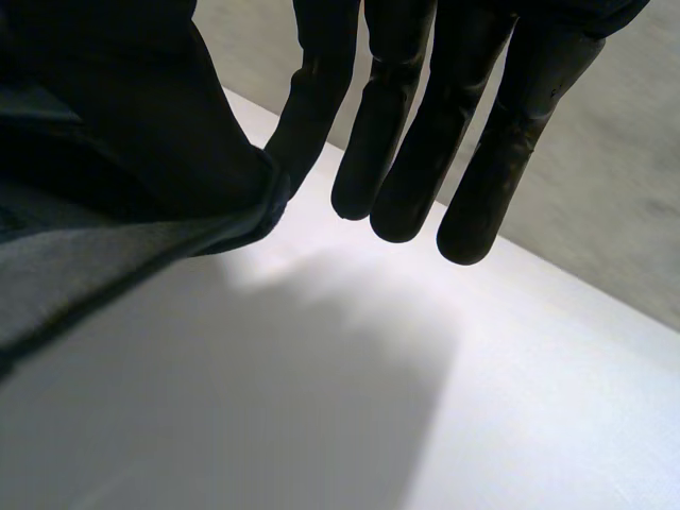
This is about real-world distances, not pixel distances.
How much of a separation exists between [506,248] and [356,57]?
1.020 ft

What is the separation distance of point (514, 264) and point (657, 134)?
205mm

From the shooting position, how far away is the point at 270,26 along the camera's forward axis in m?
0.591

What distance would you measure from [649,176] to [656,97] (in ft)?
0.264

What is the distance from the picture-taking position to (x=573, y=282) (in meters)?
0.455

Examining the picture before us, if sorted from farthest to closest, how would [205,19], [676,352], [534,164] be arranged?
[205,19] > [534,164] > [676,352]

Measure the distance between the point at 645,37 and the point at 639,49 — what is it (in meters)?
0.011

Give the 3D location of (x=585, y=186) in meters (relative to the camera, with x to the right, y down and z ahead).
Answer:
(0.281, -0.073, 0.468)

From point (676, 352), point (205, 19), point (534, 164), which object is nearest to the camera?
point (676, 352)

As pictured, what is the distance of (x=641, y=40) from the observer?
419 mm

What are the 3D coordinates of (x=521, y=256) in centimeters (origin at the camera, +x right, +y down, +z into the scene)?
(20.2, 0.6, 45.6)

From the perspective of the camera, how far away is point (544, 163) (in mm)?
481

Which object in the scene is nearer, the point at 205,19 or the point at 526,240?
the point at 526,240

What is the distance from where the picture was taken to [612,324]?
1.260 feet

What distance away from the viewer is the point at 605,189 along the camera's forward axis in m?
0.461

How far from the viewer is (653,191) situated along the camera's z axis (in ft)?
1.448

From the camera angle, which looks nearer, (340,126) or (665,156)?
(665,156)

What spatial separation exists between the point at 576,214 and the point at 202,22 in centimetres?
59.2

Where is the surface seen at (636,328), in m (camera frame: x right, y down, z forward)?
(0.293, 0.075, 0.403)

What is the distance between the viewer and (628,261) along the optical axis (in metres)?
0.465

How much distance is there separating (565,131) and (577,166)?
0.041 m

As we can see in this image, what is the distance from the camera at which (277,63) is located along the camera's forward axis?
0.599 m
